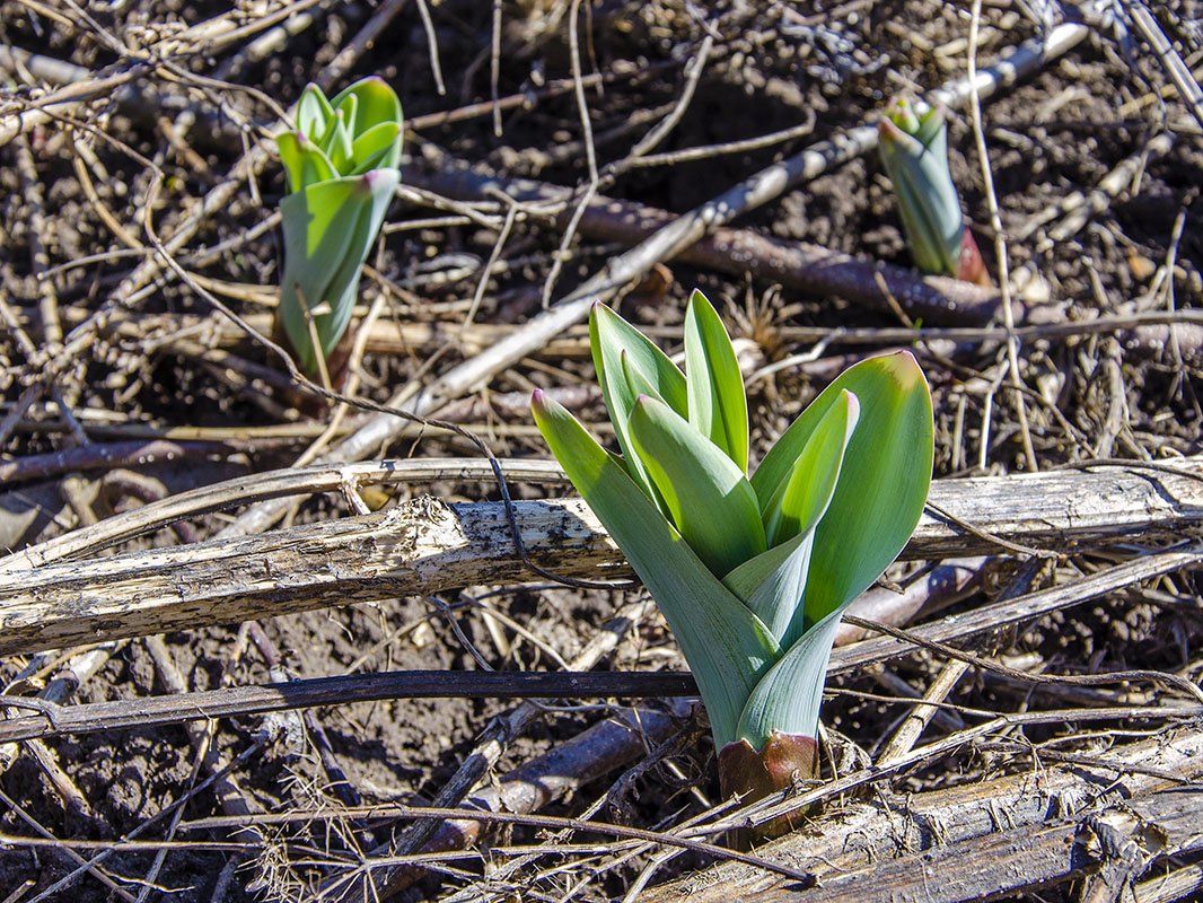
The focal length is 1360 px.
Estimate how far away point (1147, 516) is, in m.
0.358
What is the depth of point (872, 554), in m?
0.290
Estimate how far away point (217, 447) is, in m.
0.449
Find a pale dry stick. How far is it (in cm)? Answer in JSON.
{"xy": [646, 259], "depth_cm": 49.2}
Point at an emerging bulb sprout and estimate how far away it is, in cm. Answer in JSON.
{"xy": [748, 526], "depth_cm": 28.8}
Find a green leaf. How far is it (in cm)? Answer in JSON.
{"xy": [668, 572], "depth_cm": 29.0}
